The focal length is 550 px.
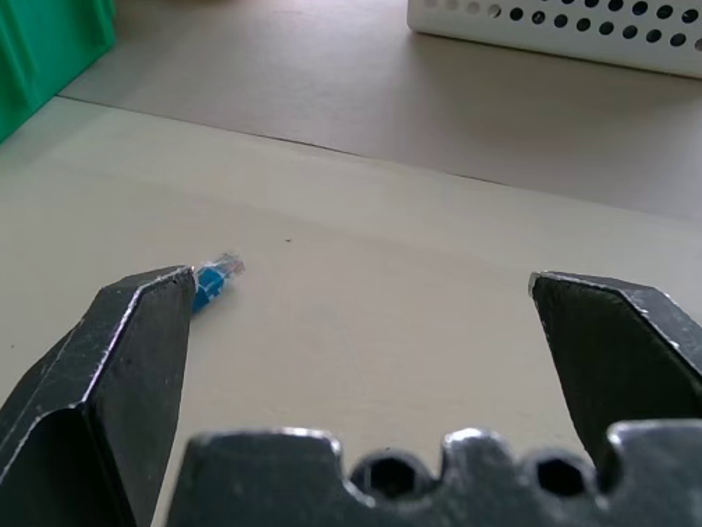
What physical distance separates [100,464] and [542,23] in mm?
416

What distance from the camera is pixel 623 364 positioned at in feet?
0.249

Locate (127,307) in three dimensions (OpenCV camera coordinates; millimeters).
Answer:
(-30, 6, 72)

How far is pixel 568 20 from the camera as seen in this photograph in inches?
15.25

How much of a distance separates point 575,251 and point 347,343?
4.99 inches

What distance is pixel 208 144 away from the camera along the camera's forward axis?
0.325m

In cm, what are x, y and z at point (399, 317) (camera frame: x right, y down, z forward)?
(2.0, 2.3, 23.2)

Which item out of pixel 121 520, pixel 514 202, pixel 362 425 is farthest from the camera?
pixel 514 202

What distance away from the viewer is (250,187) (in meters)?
0.296

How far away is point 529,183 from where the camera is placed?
1.023ft

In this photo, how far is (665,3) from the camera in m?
0.369

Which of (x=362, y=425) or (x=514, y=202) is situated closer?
(x=362, y=425)

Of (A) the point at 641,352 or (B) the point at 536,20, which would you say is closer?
(A) the point at 641,352

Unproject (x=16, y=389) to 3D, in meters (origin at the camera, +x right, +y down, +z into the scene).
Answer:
(-0.038, 0.014, 0.059)

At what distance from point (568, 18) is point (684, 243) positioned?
192mm

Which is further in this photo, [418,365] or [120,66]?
[120,66]

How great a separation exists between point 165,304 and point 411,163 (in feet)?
0.832

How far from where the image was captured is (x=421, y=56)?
411 mm

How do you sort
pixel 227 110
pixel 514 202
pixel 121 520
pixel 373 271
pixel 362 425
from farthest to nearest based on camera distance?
pixel 227 110 → pixel 514 202 → pixel 373 271 → pixel 362 425 → pixel 121 520

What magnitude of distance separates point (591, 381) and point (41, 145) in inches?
12.89

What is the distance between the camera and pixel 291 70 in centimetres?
39.5

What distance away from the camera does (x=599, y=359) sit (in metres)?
0.082

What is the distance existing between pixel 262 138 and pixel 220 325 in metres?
0.147
